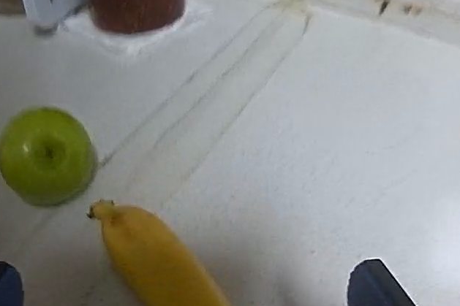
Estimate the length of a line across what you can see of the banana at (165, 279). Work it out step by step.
Actual size ≈ 3.0 cm
Edge pixels: (141, 300), (194, 255)
Size in pixels = sqrt((194 - 141)^2 + (300 - 255)^2) = 70 px
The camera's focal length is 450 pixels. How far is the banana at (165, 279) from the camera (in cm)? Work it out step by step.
Distance = focal length * actual size / size in pixels = 450 * 3.0 / 70 = 19.3 cm
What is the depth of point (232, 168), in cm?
25.5
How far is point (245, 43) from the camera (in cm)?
35.6
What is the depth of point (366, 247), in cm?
20.8
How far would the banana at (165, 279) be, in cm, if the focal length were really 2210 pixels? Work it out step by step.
Distance = focal length * actual size / size in pixels = 2210 * 3.0 / 70 = 94.7 cm
